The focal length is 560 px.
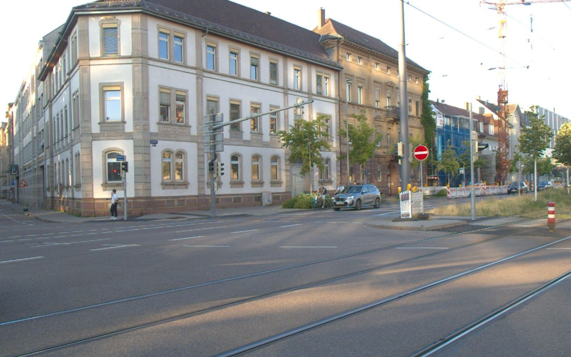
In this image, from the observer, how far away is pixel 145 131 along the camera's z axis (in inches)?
1373

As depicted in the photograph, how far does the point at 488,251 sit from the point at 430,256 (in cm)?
141

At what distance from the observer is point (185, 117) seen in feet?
124

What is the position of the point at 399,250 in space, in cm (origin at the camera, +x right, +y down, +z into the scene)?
(258, 155, 1273)

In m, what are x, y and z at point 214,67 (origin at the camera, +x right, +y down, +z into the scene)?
(-5.05, -7.58, 40.58)

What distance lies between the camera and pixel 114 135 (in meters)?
35.0

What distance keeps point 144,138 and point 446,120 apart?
159ft

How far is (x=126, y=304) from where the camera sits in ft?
24.8

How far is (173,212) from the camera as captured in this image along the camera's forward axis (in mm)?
36557

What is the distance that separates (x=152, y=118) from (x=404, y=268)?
91.9 ft

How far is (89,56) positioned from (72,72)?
3811mm

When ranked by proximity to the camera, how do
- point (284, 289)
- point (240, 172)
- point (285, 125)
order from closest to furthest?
point (284, 289), point (240, 172), point (285, 125)

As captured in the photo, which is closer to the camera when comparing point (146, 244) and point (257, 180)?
point (146, 244)

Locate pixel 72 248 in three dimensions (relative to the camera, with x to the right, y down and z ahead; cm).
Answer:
(-604, 189, 1612)

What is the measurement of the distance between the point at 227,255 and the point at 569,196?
3131 centimetres

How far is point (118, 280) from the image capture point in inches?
379

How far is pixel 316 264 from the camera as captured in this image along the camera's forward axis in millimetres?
10867

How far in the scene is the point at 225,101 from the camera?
41.2 meters

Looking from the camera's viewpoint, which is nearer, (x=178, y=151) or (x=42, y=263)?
(x=42, y=263)

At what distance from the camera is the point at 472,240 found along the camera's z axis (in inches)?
568

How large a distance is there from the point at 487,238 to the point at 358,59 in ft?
146

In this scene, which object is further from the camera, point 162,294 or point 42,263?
point 42,263

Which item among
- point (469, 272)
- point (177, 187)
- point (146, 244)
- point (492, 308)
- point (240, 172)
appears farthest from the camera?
point (240, 172)
